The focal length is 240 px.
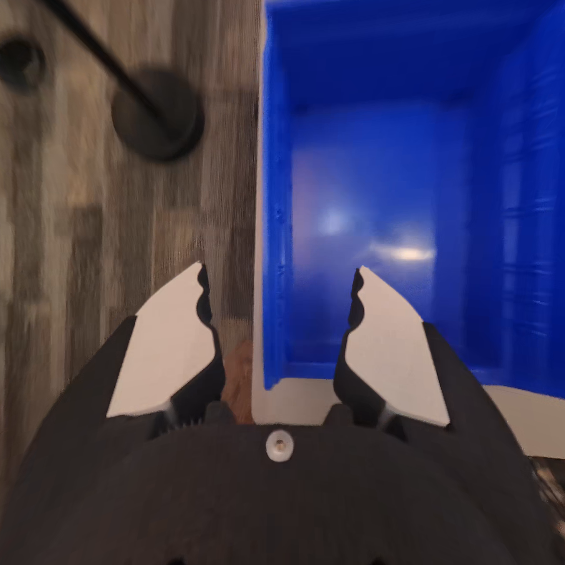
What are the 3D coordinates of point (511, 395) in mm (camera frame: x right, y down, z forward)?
(245, 121, 254)

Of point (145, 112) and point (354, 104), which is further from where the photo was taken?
point (145, 112)

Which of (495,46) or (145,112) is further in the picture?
(145,112)

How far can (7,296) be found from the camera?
115.5 cm

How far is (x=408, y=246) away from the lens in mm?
255

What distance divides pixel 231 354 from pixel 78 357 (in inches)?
33.97

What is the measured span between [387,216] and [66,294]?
4.721ft

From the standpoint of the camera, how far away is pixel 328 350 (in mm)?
267

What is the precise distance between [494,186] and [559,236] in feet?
0.244

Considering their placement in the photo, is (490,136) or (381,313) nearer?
(381,313)

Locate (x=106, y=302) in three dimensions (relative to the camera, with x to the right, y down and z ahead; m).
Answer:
(-0.824, 0.093, 1.107)

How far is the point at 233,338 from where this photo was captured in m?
1.048

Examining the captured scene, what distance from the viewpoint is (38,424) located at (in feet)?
3.866

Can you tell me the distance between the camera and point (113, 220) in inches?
42.72

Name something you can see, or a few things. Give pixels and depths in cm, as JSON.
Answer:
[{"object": "wood-grain floor", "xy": [91, 244], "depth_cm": 110.1}]

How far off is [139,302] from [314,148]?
110.9 centimetres

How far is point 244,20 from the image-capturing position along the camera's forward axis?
979 mm

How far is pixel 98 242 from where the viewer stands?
109.7cm
